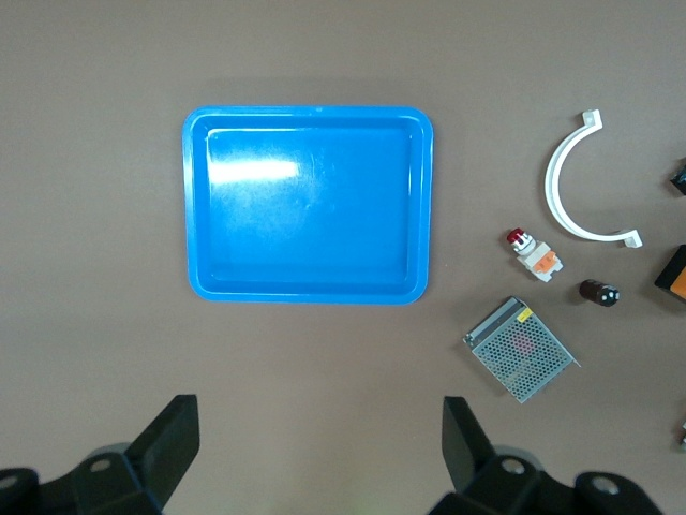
- how wide the blue tray at pixel (308, 199) is? Give it in mm. Roughly is fine.
= 331
- Let me check the distance from the blue tray at pixel (308, 199) to the capacitor at pixel (604, 294). Give it in mm. Roughly is fine.
= 419
